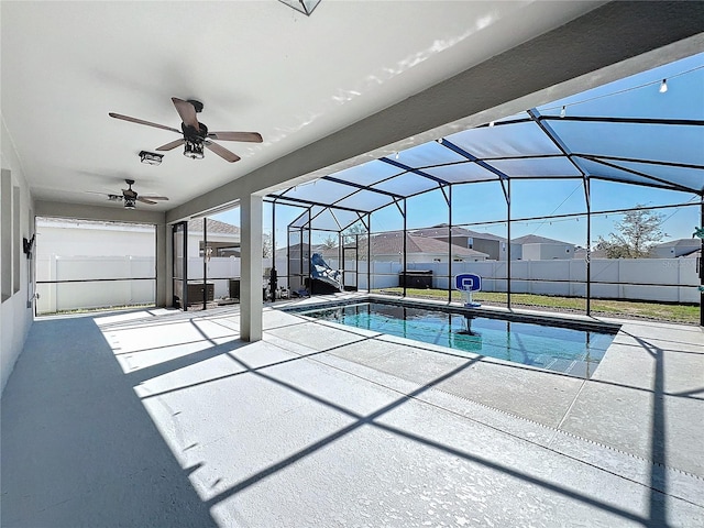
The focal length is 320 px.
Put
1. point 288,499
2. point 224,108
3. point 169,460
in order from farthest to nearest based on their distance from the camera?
point 224,108, point 169,460, point 288,499

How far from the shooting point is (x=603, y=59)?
5.82ft

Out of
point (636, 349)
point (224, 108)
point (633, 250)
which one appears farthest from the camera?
point (633, 250)

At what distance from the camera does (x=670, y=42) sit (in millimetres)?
1597

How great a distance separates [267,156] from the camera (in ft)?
13.7

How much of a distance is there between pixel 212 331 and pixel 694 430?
5.68 metres

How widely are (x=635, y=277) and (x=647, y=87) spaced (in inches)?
439

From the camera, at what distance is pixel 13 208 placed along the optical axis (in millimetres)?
3953

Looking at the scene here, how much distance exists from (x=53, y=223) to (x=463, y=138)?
13.8 metres

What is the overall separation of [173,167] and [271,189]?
1.51 m

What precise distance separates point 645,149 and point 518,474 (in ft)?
15.3

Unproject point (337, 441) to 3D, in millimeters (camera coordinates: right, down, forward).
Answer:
(-100, 1192, 2178)

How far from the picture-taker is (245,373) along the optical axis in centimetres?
345

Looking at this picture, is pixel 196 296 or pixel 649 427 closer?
pixel 649 427

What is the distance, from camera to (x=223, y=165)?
4574 millimetres

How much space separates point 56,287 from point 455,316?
10.0 metres

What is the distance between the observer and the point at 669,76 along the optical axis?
264cm

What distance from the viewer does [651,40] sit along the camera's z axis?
1.64 metres

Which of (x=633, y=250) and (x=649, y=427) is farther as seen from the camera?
(x=633, y=250)

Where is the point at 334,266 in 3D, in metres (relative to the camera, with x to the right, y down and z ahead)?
(-0.79, 0.13, 15.00)

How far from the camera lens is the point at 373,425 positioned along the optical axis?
239 centimetres

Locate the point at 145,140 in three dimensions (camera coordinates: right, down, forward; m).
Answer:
(-2.34, -1.40, 3.68)

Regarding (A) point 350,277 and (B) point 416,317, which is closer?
(B) point 416,317
